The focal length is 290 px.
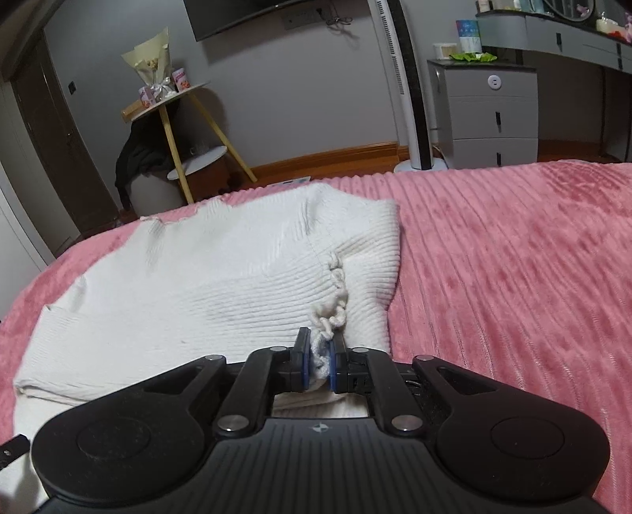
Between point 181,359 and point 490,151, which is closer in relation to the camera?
point 181,359

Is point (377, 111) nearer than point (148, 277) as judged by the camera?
No

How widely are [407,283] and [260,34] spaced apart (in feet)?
5.489

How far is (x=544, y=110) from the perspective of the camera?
109.1 centimetres

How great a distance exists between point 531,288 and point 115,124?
2.482 m

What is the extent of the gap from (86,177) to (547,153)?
3.517 meters

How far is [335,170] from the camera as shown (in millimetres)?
1587

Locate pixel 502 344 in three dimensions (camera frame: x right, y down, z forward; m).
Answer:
(0.092, 0.040, 0.124)

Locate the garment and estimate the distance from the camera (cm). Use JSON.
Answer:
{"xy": [205, 284], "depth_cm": 21.0}

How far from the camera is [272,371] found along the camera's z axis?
8.6cm

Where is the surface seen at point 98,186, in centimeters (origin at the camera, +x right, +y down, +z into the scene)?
(-198.5, -72.4, 203.7)

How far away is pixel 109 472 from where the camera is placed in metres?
0.033

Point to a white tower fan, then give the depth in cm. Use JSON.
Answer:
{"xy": [407, 87], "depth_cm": 105.6}

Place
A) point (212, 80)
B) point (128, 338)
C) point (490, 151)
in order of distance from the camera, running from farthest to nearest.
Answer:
1. point (212, 80)
2. point (490, 151)
3. point (128, 338)

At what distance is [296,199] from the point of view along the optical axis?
25.7 cm

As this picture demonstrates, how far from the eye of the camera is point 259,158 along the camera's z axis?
173.6cm

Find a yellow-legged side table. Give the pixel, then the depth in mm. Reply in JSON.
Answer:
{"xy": [171, 142], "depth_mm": 1292}

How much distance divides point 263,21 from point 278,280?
1.658m

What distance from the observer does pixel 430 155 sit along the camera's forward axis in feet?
4.198

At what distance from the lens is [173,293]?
22.2 centimetres
